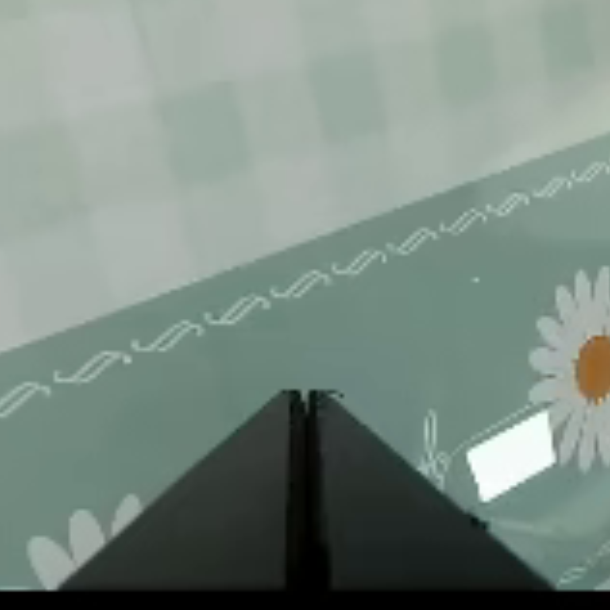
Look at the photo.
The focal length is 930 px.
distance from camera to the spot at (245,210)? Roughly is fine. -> 41 cm
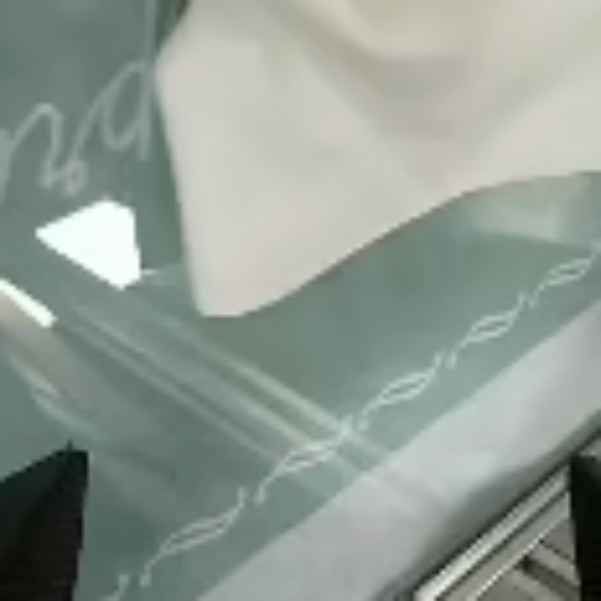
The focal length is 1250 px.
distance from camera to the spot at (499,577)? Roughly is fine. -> 39 cm
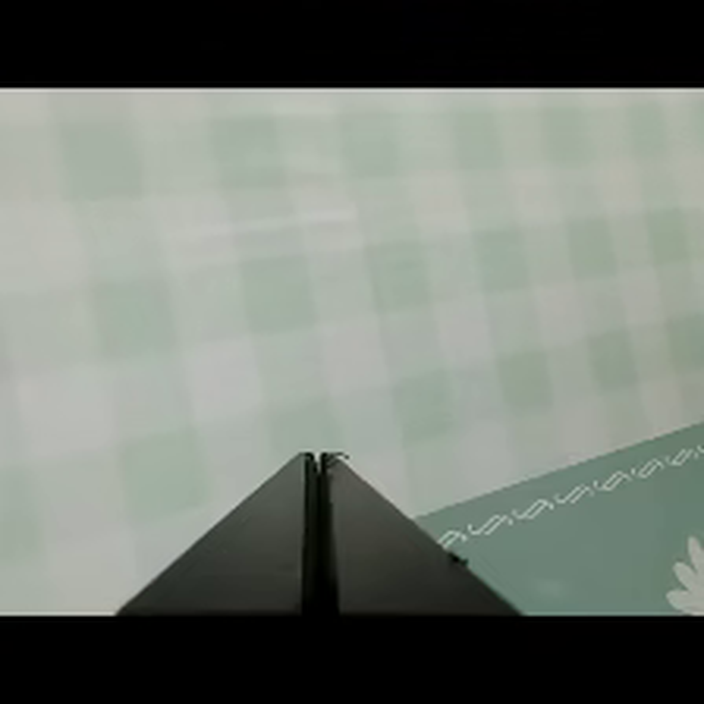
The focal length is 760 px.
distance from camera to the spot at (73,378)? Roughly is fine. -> 36 cm
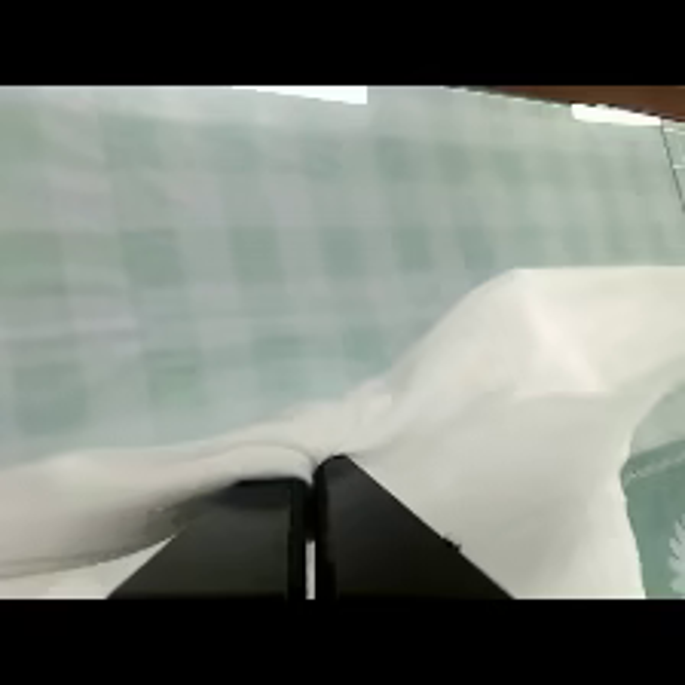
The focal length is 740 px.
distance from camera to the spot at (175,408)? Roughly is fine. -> 46 cm
